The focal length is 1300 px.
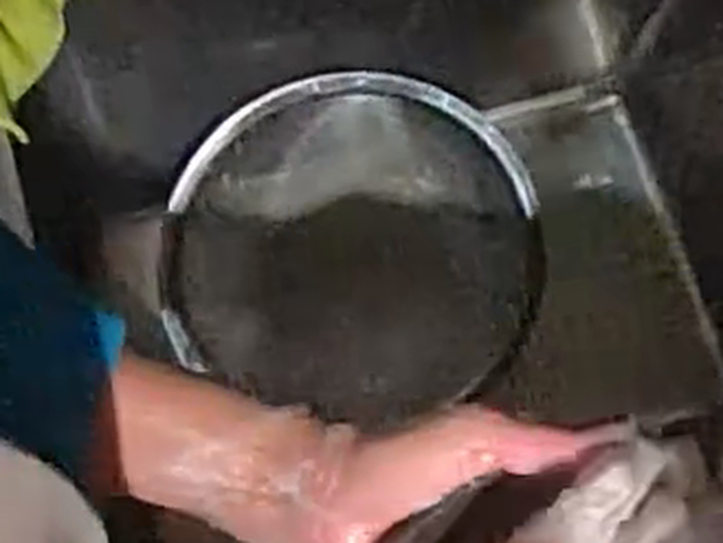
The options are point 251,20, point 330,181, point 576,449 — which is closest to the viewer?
point 576,449

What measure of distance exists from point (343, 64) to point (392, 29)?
0.036 meters

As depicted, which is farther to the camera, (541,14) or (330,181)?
(330,181)

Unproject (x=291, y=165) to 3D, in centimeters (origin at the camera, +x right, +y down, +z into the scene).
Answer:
(-4.5, -6.7, 82.8)

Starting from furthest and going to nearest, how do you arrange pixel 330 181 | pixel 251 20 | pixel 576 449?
pixel 330 181, pixel 251 20, pixel 576 449

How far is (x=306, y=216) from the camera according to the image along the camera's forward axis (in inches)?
33.46

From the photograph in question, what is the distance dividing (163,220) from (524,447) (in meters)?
0.448

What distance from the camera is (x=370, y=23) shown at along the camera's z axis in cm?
73.2

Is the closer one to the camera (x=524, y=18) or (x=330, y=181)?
(x=524, y=18)

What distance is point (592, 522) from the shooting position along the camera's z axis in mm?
431

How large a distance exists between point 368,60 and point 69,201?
9.09 inches

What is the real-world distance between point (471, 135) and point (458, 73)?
0.045 metres

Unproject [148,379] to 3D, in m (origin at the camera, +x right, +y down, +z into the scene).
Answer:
(-0.079, 0.040, 0.482)

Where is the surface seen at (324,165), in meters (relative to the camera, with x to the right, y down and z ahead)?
(-0.024, -0.067, 0.826)

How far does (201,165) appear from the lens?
0.767 metres

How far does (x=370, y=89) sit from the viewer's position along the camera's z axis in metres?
0.773

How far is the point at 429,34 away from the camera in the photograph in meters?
0.743

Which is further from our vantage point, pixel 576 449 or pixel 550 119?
pixel 550 119

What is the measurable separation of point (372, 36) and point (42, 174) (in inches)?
9.62

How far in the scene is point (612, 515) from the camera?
0.435m

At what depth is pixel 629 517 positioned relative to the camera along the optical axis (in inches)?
17.46

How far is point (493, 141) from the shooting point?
0.793 m

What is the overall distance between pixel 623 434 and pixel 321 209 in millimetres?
416
